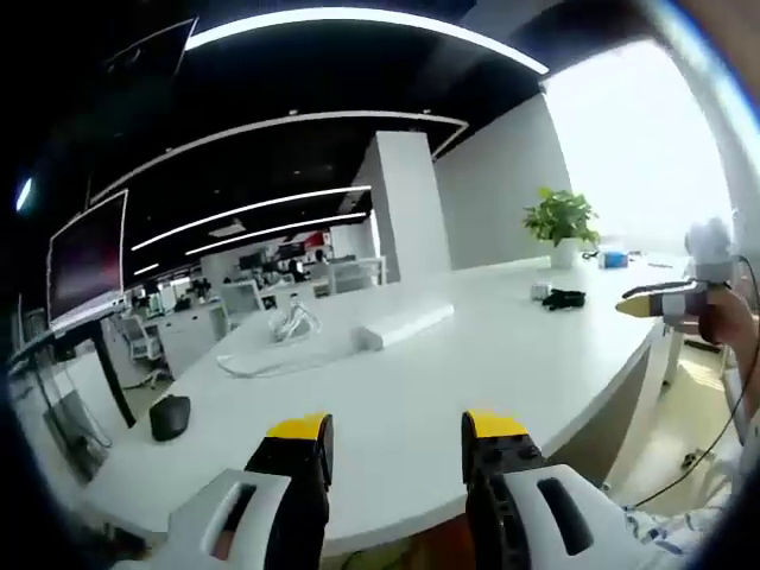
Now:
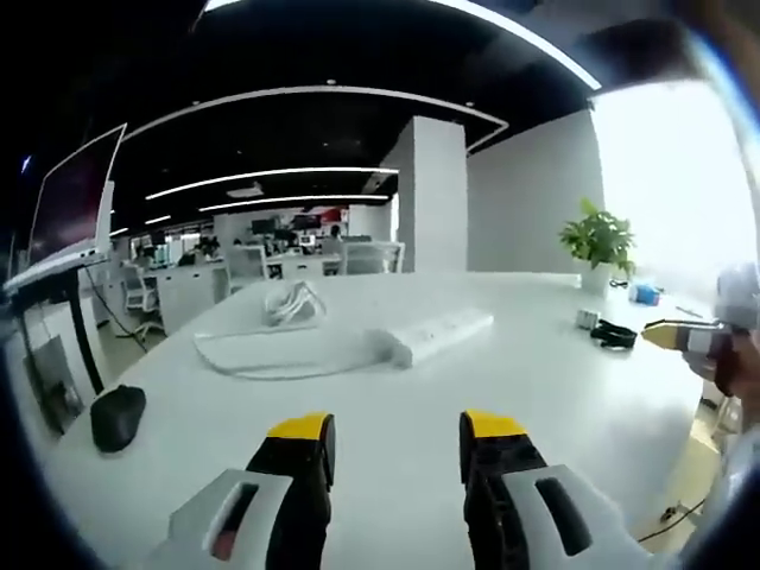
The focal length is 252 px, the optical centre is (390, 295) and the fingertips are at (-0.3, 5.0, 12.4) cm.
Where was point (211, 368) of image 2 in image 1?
[237, 375]
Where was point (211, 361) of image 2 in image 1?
[236, 372]
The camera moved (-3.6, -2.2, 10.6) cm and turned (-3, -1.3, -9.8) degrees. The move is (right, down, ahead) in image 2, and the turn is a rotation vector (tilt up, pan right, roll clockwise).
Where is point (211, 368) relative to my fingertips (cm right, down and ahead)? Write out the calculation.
Match in image 1: (237, 375)
Lens distortion: too large to triangulate
Estimated depth ≈ 24.2 cm
Right of the camera ≈ -21.9 cm
Down from the camera ≈ 9.0 cm
Offset = (right, down, depth) − fingertips = (-21.9, 9.0, 24.2) − (-0.3, 5.0, 12.4) = (-21.6, 4.0, 11.8) cm
If I closed now, would that point be between the fingertips? no
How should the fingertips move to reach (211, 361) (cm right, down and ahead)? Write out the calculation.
Match in image 1: (236, 372)
Lens distortion: too large to triangulate
Estimated depth ≈ 25.3 cm
Right of the camera ≈ -22.7 cm
Down from the camera ≈ 8.4 cm
Offset = (right, down, depth) − fingertips = (-22.7, 8.4, 25.3) − (-0.3, 5.0, 12.4) = (-22.4, 3.4, 12.9) cm
If I closed now, would that point be between the fingertips? no
